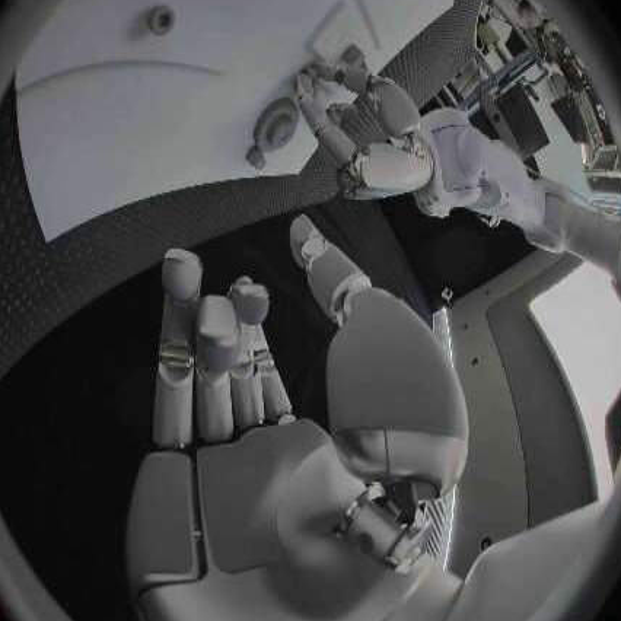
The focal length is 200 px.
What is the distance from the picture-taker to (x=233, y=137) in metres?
0.168

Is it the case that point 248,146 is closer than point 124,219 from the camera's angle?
No

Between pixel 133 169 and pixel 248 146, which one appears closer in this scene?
pixel 133 169

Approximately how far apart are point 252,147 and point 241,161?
0.020 m

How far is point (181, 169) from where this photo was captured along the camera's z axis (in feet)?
0.485

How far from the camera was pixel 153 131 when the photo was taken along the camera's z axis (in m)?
0.094

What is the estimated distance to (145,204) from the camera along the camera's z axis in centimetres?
14.5

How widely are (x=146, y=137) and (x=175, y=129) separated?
0.025m

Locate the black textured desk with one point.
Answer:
(19,276)

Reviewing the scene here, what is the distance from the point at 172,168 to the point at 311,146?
0.801ft

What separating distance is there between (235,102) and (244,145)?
0.058 metres

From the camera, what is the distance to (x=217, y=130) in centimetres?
14.4

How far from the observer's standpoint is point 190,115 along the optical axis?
0.110m

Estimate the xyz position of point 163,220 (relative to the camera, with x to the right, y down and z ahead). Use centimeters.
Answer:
(-17.5, -8.7, 18.6)

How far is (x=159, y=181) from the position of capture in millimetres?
136

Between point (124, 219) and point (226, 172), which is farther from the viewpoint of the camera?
point (226, 172)

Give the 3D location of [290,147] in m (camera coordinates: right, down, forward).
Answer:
(-0.028, -0.202, 0.265)

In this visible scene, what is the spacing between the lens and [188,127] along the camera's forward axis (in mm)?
117
